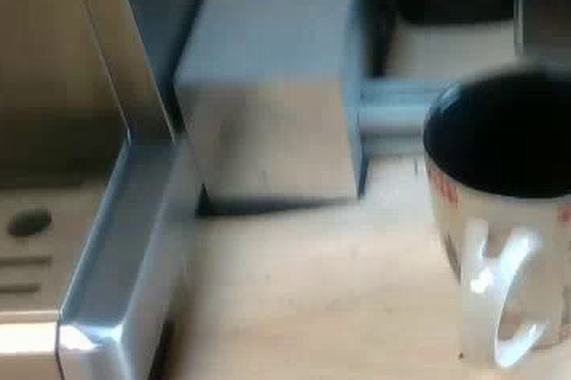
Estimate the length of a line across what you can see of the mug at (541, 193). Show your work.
Actual size ≈ 11.2 cm
Opposite edges: (524, 67), (561, 339)
Size in the image = √((561 − 524)² + (339 − 67)²) = 275 px
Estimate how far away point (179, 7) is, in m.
0.485
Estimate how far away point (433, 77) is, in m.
0.561
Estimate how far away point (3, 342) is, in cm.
37.8
